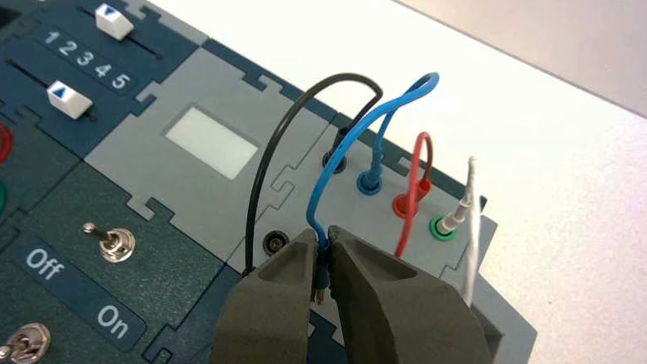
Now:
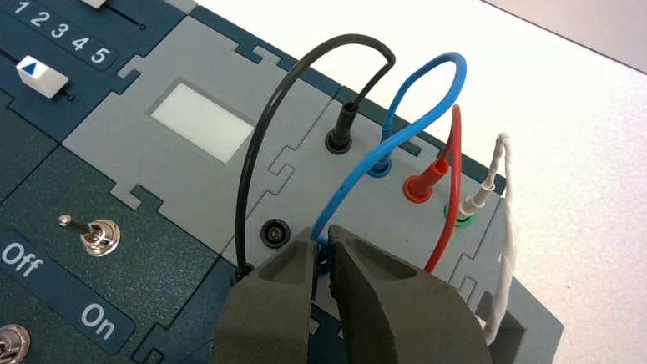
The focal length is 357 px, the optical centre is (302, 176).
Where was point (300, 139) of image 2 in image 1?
[299, 159]
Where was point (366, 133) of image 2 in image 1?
[358, 155]
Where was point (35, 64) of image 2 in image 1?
[64, 89]
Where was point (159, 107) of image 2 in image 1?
[173, 128]
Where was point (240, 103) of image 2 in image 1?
[246, 127]
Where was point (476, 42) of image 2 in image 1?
[463, 73]
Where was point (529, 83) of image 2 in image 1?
[512, 111]
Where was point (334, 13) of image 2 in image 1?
[332, 45]
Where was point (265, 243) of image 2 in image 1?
[266, 252]
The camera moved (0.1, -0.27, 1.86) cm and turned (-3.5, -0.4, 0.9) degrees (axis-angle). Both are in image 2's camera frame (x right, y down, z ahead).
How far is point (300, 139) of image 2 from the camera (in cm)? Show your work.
Match in image 1: (299, 159)
Lens distortion: small
Corrected for the turn = (299, 159) rotated by (3.5, 0.4, -0.9) degrees = (301, 137)
Disparity in y = 137 - 139 = -2 px, too small to triangulate
Depth ≈ 18.1 cm
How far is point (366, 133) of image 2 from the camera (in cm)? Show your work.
Match in image 1: (358, 155)
Lens distortion: small
Corrected for the turn = (358, 155) rotated by (3.5, 0.4, -0.9) degrees = (360, 132)
Disparity in x = 360 - 366 = -6 px, too small to triangulate
Depth ≈ 18.4 cm
